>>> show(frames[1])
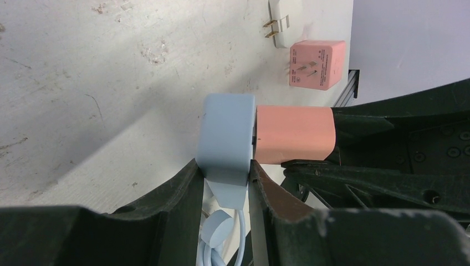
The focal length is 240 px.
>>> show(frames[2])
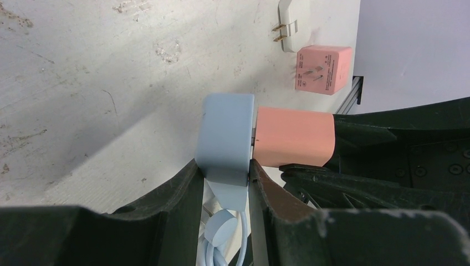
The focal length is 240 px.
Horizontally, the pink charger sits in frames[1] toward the right.
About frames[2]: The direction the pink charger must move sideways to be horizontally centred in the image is left.
